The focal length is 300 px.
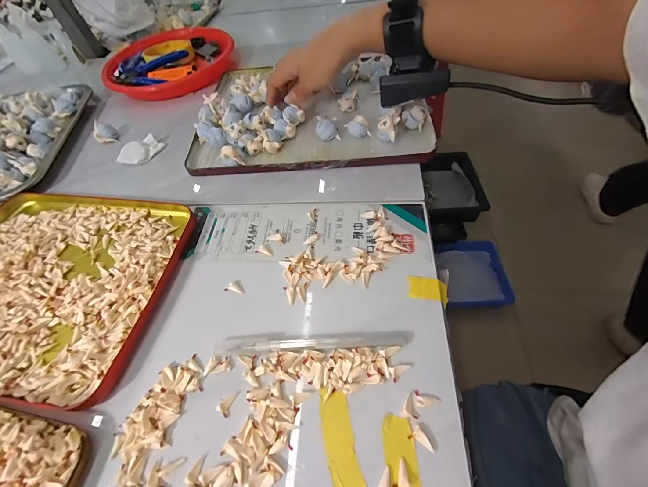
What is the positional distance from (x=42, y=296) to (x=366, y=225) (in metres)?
0.318

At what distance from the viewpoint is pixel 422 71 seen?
11.94 inches

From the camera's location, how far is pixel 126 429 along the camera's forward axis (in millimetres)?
216

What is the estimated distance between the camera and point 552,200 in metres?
1.262

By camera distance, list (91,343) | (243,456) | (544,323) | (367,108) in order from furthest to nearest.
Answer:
(544,323) > (367,108) > (91,343) > (243,456)

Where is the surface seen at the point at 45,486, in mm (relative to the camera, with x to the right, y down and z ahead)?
(-178, 155, 192)

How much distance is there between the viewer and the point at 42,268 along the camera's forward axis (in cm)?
30.3

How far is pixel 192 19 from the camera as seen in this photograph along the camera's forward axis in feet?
2.098

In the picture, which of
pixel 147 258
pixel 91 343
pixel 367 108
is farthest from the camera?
pixel 367 108

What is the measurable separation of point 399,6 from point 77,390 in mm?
414

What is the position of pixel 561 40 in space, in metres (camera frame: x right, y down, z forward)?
(0.190, -0.162, 0.240)

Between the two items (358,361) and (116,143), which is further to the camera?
(116,143)

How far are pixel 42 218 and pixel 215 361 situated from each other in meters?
0.284

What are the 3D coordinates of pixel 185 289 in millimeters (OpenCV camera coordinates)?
(-132, 44, 286)

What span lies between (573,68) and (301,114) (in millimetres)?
274

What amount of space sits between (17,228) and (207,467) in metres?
0.347

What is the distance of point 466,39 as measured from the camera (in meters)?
0.269

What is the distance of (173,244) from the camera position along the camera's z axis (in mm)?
308

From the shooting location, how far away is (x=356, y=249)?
285 millimetres

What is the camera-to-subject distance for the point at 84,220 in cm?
33.6

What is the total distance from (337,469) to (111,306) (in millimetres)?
230

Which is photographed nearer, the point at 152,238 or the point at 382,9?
the point at 382,9

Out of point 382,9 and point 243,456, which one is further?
point 382,9
